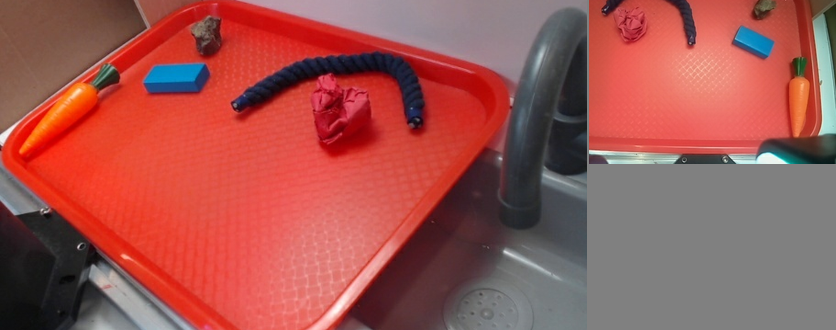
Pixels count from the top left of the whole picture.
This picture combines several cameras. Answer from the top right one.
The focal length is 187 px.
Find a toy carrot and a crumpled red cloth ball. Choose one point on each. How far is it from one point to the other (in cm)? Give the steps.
Toy carrot: pixel (798, 97), depth ~ 28.4 cm
Crumpled red cloth ball: pixel (631, 23), depth ~ 29.1 cm
Offset in the image plane ~ 28.7 cm
Depth offset = 29.1 - 28.4 = 0.7 cm
Straight-line distance = sqrt(offset in the image plane**2 + depth offset**2) = sqrt(28.7**2 + 0.7**2) = 28.7 cm
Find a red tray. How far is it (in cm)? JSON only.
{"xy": [685, 101], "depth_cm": 30.0}
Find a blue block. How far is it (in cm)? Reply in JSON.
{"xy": [754, 42], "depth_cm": 29.9}
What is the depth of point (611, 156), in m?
0.295
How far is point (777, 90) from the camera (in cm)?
30.3
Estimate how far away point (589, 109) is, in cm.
29.9
